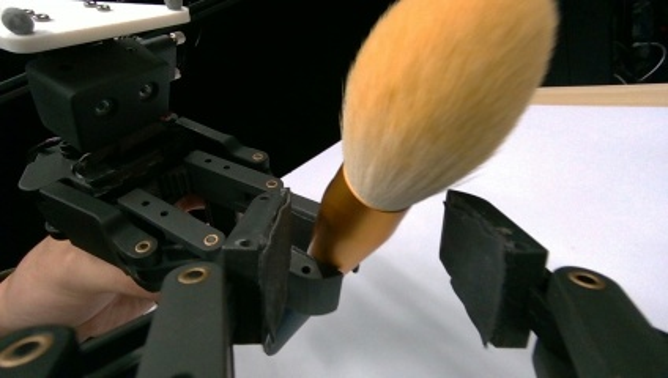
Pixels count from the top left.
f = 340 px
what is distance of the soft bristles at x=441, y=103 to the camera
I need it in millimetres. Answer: 61 mm.
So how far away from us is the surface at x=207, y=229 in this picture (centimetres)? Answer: 12.2 cm.
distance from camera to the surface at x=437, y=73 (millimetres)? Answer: 60 mm.
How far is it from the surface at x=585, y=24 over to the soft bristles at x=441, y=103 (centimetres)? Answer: 150.0 cm.
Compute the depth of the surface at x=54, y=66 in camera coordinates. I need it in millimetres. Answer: 118 mm.
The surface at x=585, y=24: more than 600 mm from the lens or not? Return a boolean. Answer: True
